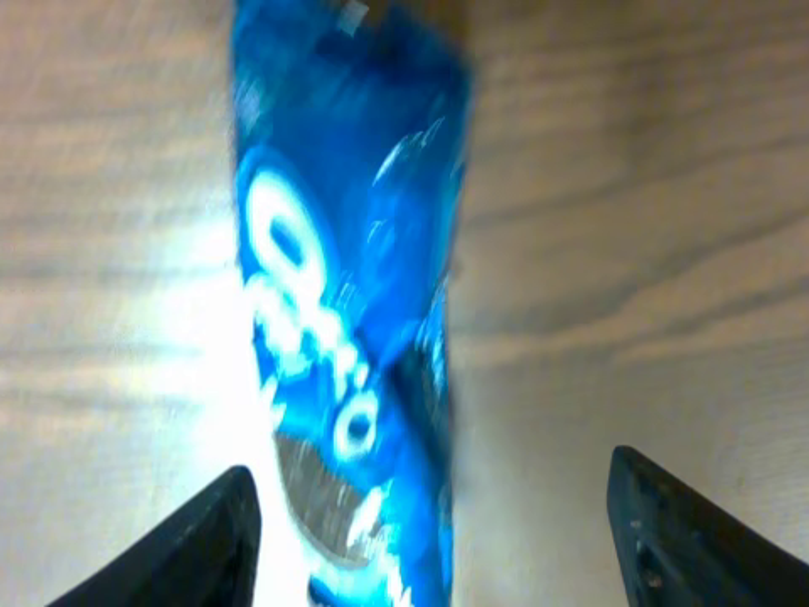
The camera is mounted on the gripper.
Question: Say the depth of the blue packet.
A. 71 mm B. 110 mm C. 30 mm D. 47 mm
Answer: B

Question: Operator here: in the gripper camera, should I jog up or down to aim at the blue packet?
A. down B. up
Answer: B

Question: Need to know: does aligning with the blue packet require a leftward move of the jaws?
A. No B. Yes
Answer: B

